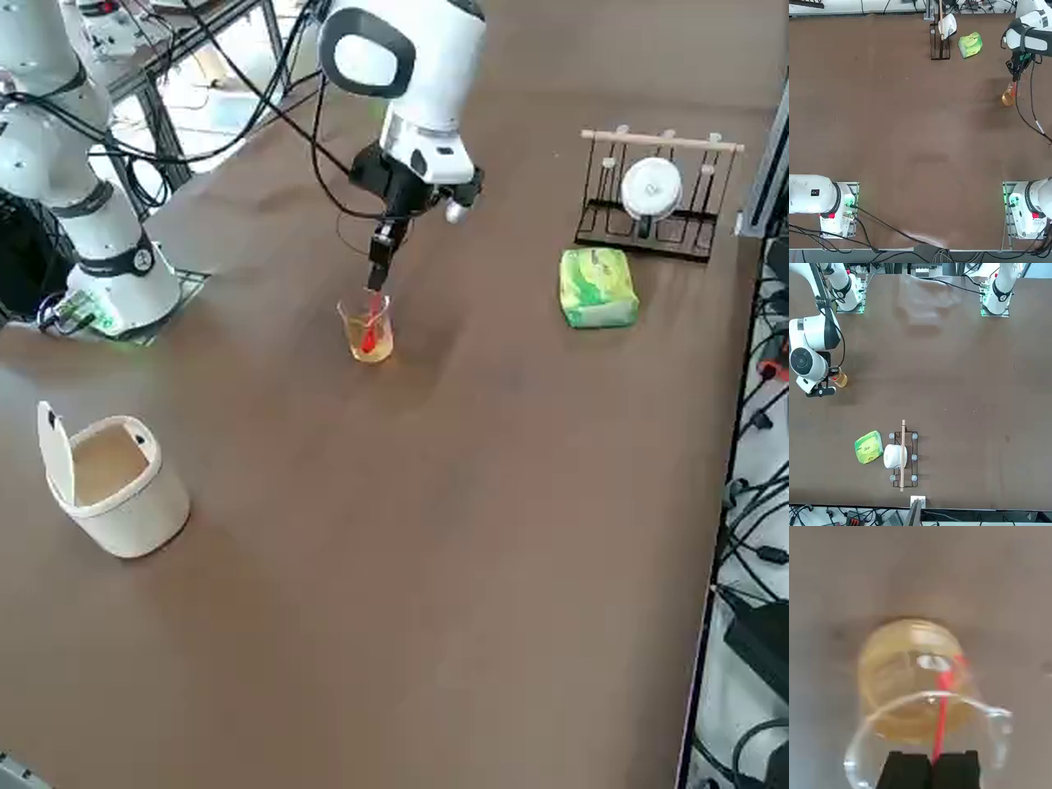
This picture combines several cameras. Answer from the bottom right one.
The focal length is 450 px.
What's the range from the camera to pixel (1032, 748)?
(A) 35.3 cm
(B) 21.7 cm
A
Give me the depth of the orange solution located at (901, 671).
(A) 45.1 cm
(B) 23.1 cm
B
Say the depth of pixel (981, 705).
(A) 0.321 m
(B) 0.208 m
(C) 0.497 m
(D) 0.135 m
B
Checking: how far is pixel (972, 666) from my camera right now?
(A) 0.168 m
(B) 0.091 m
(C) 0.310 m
C
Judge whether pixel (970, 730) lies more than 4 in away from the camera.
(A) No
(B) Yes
B
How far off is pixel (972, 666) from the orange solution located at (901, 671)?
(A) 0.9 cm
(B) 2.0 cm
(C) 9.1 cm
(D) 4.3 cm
C
